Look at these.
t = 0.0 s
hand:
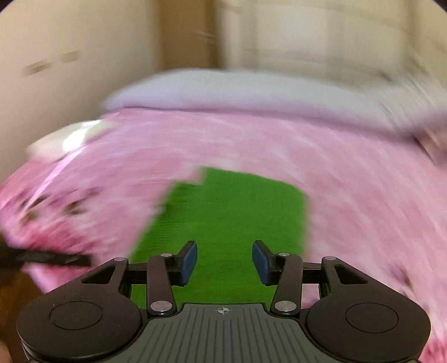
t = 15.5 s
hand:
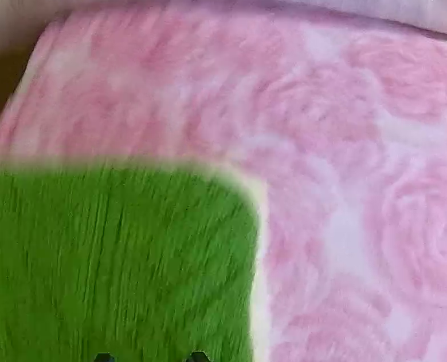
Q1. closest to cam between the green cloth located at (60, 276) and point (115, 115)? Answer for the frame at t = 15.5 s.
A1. The green cloth located at (60, 276)

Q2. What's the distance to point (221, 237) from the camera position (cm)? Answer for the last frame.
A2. About 21.0 cm

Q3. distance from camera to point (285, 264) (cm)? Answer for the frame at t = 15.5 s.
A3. About 28.8 cm

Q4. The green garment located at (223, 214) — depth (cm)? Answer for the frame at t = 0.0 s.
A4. About 29.7 cm

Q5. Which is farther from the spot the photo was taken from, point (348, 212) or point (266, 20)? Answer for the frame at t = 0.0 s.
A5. Point (266, 20)

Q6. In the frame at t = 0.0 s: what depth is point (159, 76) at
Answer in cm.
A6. About 106.3 cm

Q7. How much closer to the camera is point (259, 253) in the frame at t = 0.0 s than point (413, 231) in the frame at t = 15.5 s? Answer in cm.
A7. 18.8 cm

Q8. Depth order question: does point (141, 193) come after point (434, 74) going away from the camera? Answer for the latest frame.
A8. No

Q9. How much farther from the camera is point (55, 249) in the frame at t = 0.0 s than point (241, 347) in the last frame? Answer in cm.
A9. 9.2 cm

